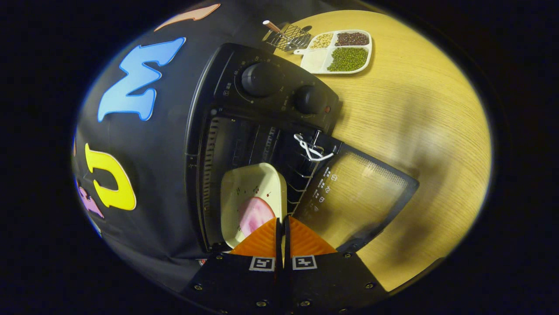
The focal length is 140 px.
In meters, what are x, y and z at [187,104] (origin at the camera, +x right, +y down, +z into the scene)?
(-0.251, -0.169, 0.286)

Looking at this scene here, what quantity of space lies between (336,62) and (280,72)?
0.144m

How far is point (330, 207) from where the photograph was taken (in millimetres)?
159

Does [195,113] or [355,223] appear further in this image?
[355,223]

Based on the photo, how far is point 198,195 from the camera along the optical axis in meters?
0.126

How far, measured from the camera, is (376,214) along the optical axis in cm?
10.9

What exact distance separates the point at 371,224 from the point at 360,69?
221 millimetres

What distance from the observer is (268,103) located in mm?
117

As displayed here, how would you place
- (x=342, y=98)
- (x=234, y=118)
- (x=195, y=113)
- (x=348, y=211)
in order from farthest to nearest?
(x=342, y=98) → (x=348, y=211) → (x=234, y=118) → (x=195, y=113)

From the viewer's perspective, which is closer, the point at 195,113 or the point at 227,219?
the point at 195,113

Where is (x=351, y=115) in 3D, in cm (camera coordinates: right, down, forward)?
(10.0, -7.2, 17.1)

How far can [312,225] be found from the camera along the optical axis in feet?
0.595

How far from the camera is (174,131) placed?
0.983ft

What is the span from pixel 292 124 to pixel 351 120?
3.59 inches

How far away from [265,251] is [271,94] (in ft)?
0.458

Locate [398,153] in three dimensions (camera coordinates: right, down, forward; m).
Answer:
(0.140, -0.009, 0.122)

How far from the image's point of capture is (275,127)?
143 millimetres

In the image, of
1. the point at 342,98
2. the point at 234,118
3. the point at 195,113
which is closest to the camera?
the point at 195,113

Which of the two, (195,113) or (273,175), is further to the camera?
(273,175)

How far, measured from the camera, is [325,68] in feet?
0.589

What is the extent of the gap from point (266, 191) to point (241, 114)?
9.7 centimetres

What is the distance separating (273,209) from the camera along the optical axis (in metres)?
0.144

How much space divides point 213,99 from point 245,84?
29mm
